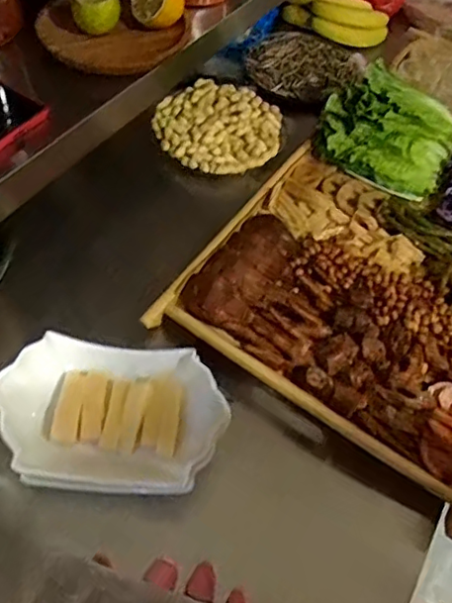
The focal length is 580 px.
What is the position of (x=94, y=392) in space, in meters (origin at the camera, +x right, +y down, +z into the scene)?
(-0.117, 0.079, 0.528)

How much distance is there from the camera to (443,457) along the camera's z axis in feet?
1.82

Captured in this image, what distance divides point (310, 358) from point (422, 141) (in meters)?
0.32

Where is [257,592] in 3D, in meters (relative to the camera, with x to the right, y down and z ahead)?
(0.035, 0.327, 0.717)

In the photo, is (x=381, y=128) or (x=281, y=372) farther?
(x=381, y=128)

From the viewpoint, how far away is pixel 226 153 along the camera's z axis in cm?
73.9

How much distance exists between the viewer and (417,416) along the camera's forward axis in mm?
564

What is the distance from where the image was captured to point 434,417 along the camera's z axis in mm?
567

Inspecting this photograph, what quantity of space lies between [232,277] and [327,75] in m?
0.40

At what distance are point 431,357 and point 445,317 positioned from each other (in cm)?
5.4

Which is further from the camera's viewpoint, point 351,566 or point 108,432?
point 351,566

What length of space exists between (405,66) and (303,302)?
1.416 ft

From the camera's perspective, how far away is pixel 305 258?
25.50 inches

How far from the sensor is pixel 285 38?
2.880ft

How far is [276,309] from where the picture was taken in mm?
615

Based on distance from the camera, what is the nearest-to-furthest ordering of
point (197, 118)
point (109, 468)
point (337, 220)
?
point (109, 468) → point (337, 220) → point (197, 118)

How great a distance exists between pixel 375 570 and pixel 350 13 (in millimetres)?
786

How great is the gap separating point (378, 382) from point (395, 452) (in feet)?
0.21

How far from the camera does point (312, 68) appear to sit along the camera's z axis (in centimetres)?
83.8

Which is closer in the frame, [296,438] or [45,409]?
[45,409]

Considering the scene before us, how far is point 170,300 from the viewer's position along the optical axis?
0.60 meters

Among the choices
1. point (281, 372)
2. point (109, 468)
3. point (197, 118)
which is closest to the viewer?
point (109, 468)

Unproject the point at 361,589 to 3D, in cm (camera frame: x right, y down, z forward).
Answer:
(15.1, 31.8, 70.9)
